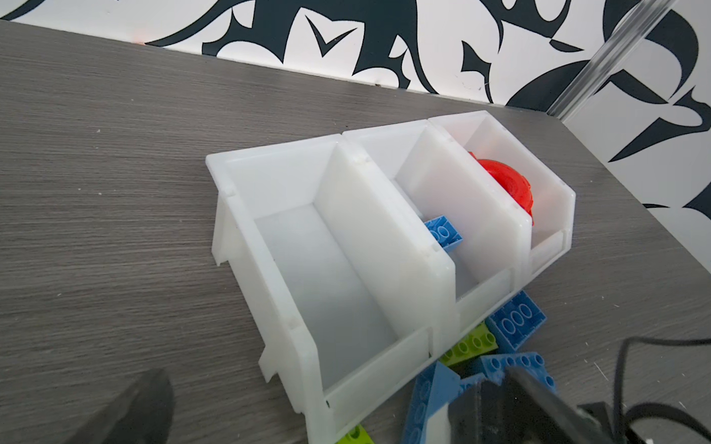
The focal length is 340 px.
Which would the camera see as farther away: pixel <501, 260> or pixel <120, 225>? Pixel <501, 260>
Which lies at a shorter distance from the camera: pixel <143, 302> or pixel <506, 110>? Pixel <143, 302>
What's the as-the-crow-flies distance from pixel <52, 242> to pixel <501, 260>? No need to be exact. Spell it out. Thirty-eight centimetres
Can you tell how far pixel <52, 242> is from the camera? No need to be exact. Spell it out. Twenty-three centimetres
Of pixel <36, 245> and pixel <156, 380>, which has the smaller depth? Pixel <156, 380>
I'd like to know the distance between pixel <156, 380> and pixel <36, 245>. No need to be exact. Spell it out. Twenty-two centimetres
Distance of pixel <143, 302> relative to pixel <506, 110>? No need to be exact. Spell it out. Seventy-three centimetres
